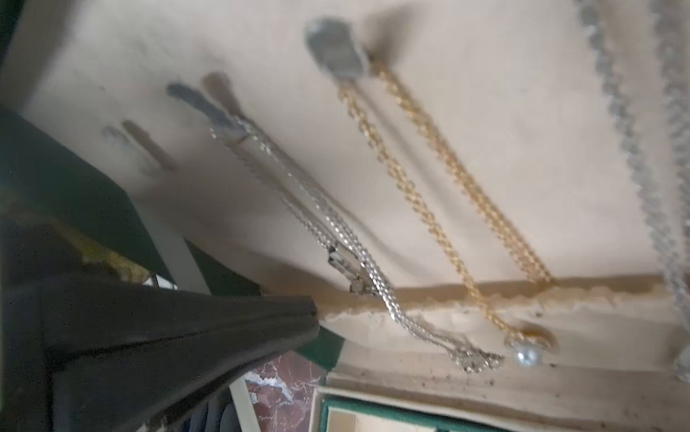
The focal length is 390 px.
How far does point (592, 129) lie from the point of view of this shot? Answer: 6.4 cm.
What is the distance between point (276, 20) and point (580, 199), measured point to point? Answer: 6.7 cm.
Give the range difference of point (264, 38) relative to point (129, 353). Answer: -3.7 cm.
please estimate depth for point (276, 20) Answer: 7.3 cm.
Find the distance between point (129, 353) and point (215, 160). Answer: 5.6 cm.
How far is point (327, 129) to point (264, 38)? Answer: 2.1 cm.
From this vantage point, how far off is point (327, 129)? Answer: 9.1 cm.
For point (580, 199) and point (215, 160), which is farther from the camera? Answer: Point (215, 160).
